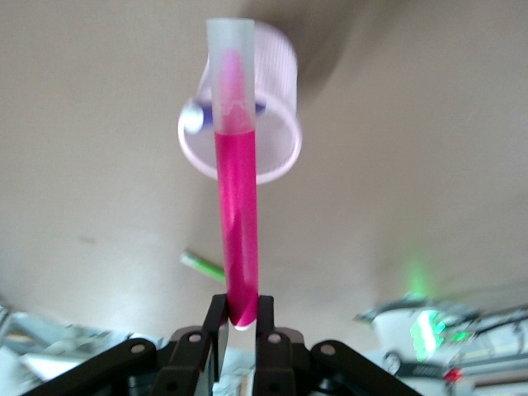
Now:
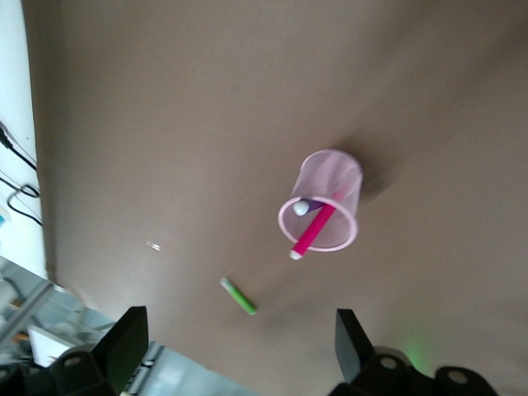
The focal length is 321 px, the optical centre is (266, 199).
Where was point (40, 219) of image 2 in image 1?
out of view
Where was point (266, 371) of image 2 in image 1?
hidden
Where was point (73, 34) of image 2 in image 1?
out of view
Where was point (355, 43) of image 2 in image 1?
out of view
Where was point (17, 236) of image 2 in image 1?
out of view
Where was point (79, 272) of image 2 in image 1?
[29, 292]
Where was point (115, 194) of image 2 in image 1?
[2, 189]
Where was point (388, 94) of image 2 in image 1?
out of view
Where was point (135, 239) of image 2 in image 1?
[63, 238]
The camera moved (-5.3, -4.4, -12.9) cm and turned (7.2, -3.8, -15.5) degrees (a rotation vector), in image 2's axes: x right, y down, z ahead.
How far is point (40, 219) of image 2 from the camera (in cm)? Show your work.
In image 1: out of view, so can't triangulate
Depth ≈ 82.2 cm
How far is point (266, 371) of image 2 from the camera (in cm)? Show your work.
In image 1: hidden, so can't triangulate
Depth ≈ 109.1 cm
